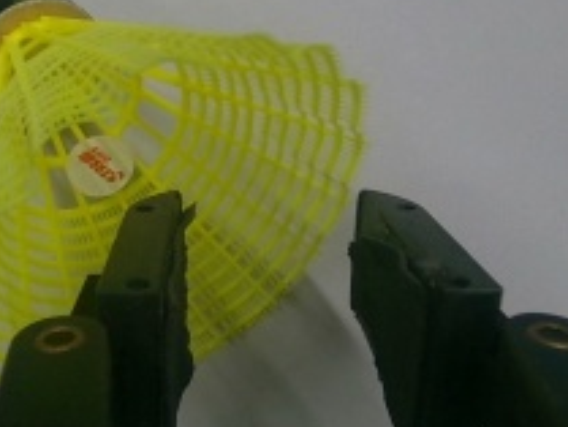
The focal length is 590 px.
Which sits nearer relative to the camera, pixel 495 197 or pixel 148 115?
pixel 148 115

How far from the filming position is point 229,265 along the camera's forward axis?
103 mm

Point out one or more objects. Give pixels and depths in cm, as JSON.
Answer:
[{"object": "yellow shuttlecock", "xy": [161, 167], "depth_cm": 10.9}]

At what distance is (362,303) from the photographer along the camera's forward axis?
9.3cm

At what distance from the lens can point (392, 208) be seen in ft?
0.299

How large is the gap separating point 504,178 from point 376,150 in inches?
1.18

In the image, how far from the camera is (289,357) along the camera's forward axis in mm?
113

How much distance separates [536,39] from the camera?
6.37 inches

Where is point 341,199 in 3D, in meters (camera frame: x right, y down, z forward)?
(0.010, -0.003, 0.112)

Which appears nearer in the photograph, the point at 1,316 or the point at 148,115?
the point at 1,316

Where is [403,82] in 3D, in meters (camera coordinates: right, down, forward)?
(0.029, -0.032, 0.147)

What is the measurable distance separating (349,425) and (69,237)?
2.38 inches

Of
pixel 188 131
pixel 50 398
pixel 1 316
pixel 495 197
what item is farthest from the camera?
pixel 495 197

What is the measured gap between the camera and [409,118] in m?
0.143

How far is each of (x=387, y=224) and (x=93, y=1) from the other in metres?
0.098

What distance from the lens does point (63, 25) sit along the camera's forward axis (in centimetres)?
9.8

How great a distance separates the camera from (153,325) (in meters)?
0.067

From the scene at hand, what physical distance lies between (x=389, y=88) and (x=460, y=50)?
0.025 m
